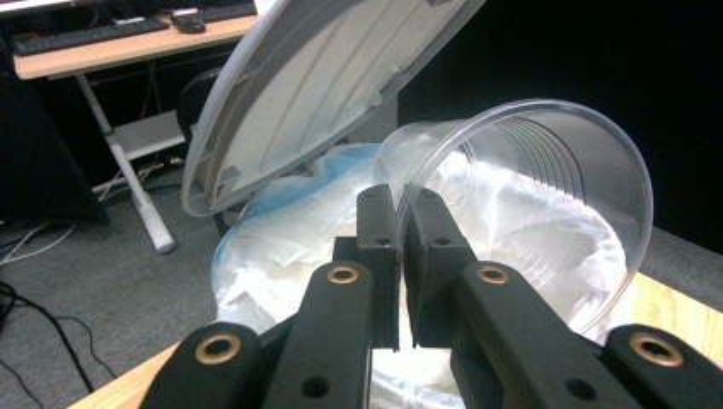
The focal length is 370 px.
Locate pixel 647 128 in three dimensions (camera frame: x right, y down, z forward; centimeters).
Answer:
(88.4, -23.7, 113.7)

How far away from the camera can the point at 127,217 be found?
1.661 metres

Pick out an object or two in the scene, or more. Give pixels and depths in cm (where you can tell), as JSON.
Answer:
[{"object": "lid", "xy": [316, 86], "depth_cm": 18.8}, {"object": "clear plastic cup", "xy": [529, 196]}]

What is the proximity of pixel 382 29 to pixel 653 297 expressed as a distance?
493 mm

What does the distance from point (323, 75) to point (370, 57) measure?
0.039 meters

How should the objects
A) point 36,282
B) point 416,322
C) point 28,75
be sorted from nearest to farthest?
point 416,322
point 28,75
point 36,282

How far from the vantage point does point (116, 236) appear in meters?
1.560

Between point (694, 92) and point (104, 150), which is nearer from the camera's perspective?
point (694, 92)

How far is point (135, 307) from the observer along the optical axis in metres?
1.264

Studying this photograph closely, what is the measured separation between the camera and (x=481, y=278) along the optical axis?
2.82 inches

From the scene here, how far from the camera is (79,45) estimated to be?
115.3 centimetres

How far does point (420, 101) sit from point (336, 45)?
1561mm

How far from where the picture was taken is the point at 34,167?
130.0 cm

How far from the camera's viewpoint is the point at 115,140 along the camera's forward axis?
4.806 feet

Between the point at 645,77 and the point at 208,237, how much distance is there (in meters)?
1.610

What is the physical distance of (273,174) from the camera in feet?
0.782

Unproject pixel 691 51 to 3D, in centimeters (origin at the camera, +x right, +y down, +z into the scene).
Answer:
(88.1, -40.9, 98.3)

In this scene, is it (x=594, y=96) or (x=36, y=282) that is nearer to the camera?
(x=594, y=96)
